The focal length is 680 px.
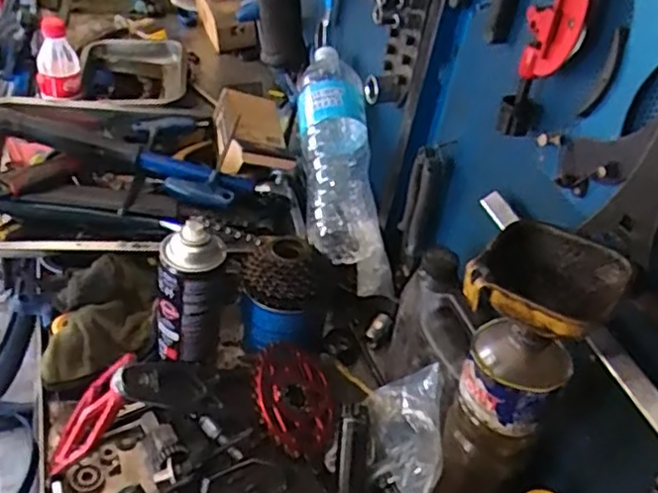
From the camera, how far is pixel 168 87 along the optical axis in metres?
1.275

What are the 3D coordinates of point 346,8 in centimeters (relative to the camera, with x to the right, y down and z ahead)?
(2.6, -35.3, 100.1)

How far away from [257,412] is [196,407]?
0.193ft

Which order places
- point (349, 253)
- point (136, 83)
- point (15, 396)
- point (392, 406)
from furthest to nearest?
point (15, 396), point (136, 83), point (349, 253), point (392, 406)

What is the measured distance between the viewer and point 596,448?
21.39 inches

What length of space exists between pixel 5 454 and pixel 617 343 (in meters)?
1.491

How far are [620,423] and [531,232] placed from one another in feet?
0.562

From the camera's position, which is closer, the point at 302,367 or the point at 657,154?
the point at 657,154

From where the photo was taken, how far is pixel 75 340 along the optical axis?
0.680 meters

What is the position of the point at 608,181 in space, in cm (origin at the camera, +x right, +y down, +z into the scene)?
(20.3, -4.7, 49.0)

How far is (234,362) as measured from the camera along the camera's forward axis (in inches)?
29.00

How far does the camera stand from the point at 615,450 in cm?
53.1

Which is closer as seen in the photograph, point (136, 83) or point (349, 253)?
point (349, 253)

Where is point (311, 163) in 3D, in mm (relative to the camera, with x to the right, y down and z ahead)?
(-22, -104, 852)

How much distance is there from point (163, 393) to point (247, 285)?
0.155 m

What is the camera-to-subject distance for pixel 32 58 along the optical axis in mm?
1239

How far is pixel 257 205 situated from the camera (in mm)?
869

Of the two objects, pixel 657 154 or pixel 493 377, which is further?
pixel 493 377

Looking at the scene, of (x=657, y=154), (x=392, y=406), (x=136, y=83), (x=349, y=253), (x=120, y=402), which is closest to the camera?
(x=657, y=154)

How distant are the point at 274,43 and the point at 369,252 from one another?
1.010ft

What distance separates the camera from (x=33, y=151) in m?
0.893

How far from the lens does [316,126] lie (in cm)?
87.6

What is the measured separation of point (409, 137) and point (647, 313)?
1.258 ft
